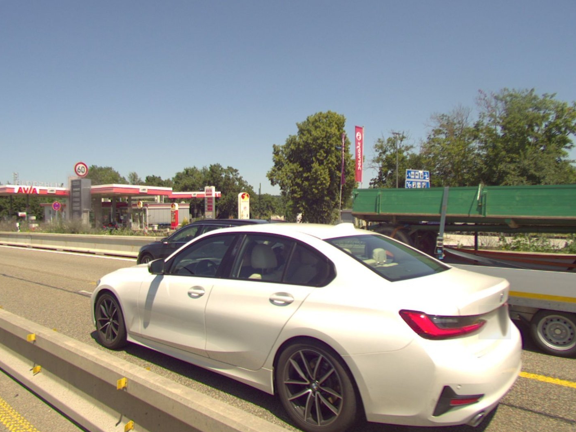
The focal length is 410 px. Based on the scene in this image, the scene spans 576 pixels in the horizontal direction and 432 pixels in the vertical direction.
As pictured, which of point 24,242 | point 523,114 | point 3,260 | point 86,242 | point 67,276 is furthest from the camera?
point 523,114

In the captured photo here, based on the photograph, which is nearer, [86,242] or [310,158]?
[86,242]

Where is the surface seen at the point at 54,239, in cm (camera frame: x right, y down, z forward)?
(-1173, 115, 1967)

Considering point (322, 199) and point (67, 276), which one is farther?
point (322, 199)

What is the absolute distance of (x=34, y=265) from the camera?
13.1 meters

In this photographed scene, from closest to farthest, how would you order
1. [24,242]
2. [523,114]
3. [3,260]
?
[3,260] < [24,242] < [523,114]

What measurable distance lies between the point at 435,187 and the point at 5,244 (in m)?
26.7

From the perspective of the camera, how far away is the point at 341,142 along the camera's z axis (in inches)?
1430

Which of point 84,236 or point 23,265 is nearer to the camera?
point 23,265

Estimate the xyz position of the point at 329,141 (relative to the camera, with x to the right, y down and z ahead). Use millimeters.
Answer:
(3459, -6124, 34448)

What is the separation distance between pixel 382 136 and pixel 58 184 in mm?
41369

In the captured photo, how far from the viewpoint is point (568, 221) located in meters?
4.96

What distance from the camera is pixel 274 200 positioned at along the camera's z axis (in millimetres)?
77933

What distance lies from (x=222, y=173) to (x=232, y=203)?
635 centimetres

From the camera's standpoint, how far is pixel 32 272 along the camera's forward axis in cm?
1150

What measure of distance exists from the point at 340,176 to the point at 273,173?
589 centimetres

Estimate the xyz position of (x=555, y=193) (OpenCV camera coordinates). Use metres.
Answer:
(2.94, -0.25, 4.70)

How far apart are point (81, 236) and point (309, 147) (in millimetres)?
21733

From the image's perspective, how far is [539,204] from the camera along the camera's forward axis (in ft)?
15.8

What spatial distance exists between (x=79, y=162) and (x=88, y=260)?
762cm

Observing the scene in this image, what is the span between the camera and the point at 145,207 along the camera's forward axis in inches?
2071

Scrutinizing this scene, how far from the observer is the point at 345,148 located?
3627 cm

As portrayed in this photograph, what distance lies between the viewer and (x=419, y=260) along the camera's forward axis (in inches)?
102
